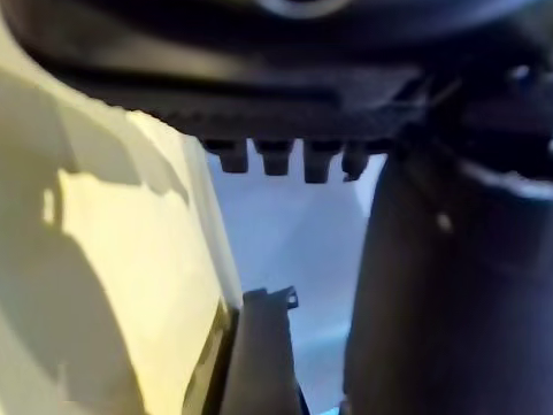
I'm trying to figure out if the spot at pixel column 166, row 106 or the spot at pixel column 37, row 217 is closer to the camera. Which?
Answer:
The spot at pixel column 166, row 106
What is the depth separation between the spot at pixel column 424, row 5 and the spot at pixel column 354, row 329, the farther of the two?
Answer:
~2.9 cm
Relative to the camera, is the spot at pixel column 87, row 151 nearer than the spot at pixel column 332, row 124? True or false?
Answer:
False
